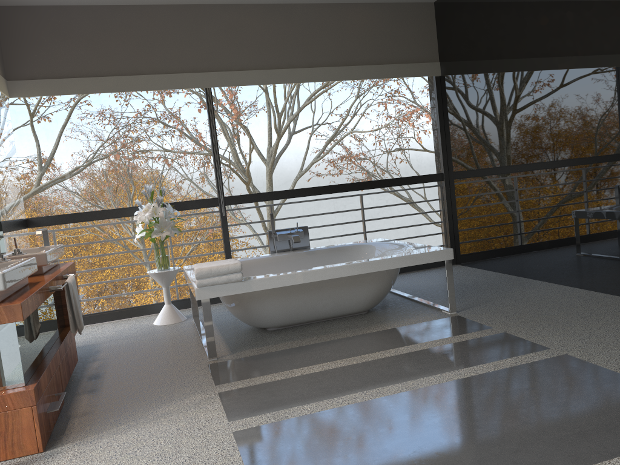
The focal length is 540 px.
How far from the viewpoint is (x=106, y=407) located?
298 centimetres

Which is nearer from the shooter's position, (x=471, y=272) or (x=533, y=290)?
(x=533, y=290)

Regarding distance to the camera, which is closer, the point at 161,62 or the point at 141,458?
the point at 141,458

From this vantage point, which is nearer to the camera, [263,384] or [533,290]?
[263,384]

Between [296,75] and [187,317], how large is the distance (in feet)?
8.86

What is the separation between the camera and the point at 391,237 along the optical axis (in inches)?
308

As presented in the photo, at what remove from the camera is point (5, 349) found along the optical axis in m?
2.49

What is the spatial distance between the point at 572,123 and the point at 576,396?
263cm

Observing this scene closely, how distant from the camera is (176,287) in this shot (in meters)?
8.46

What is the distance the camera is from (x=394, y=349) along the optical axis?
3441 mm

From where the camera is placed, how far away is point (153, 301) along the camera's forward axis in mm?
36874

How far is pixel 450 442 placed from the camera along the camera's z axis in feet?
7.15

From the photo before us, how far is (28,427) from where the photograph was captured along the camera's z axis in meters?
2.47

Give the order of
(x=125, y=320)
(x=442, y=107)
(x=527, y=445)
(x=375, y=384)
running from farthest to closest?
1. (x=442, y=107)
2. (x=125, y=320)
3. (x=375, y=384)
4. (x=527, y=445)

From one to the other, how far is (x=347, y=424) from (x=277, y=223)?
4.86 m

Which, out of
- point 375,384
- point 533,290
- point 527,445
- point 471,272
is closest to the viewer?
point 527,445

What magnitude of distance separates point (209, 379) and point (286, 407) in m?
0.72

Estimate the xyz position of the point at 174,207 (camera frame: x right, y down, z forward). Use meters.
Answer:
(-1.36, -0.20, 5.35)

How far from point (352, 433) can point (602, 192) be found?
2.99 metres

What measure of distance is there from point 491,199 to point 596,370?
2963 mm

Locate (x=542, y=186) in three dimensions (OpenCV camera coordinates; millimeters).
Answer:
(2062, -364, 4768)

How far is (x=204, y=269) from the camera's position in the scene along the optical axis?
3564mm

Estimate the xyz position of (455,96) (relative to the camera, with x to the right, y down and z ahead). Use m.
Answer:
(1.59, -1.43, 5.88)
